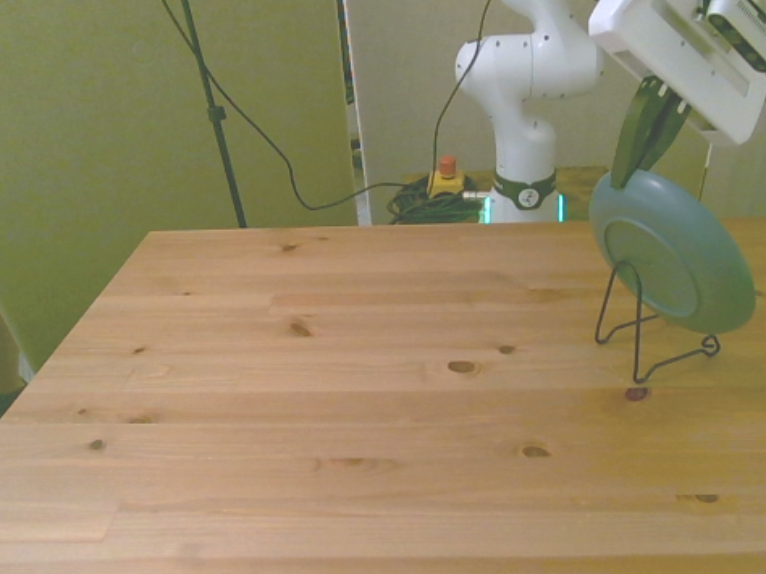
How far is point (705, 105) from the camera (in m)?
0.581
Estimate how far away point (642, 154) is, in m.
0.577
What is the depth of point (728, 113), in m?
0.592
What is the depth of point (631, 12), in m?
0.532
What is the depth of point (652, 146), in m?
0.574
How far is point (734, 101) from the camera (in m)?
0.592
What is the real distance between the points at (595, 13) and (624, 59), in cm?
5.0
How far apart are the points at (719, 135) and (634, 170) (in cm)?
10.7
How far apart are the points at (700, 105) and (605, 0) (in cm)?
13.1
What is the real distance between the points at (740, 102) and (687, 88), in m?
0.067
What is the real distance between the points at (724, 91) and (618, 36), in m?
0.129
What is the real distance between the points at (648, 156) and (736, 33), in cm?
13.5
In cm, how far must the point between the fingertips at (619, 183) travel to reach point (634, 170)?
1.7
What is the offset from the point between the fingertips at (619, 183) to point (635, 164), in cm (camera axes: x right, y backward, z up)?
1.1, 1.1, 1.6
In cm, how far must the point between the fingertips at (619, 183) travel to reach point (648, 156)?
3.5
